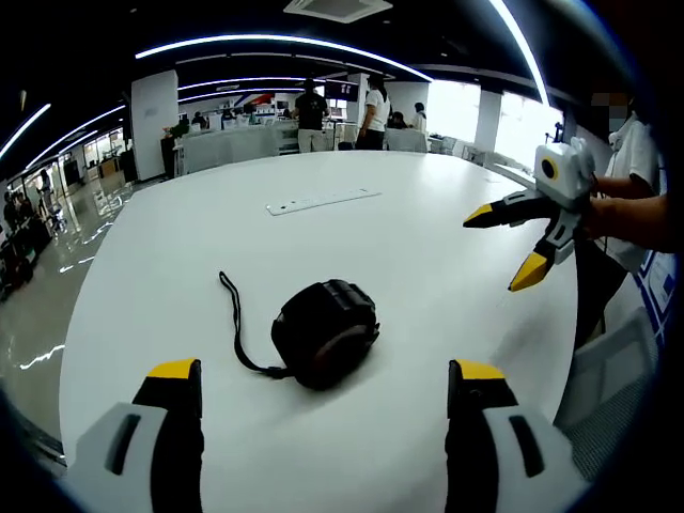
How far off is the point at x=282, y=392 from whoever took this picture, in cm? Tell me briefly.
In camera coordinates, the point at x=282, y=392 has a depth of 17.3 cm.
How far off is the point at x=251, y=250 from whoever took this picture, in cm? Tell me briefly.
In camera coordinates, the point at x=251, y=250 has a depth of 34.2 cm.
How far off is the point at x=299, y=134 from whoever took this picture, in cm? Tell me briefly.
In camera coordinates, the point at x=299, y=134 has a depth of 282.1 cm.
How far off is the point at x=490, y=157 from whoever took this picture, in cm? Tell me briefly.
In camera coordinates, the point at x=490, y=157 has a depth of 419.0 cm.
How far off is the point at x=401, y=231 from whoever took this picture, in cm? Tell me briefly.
In camera coordinates, the point at x=401, y=231 has a depth of 41.9 cm.
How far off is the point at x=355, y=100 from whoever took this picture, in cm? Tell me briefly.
In camera coordinates, the point at x=355, y=100 has a depth of 332.8 cm.
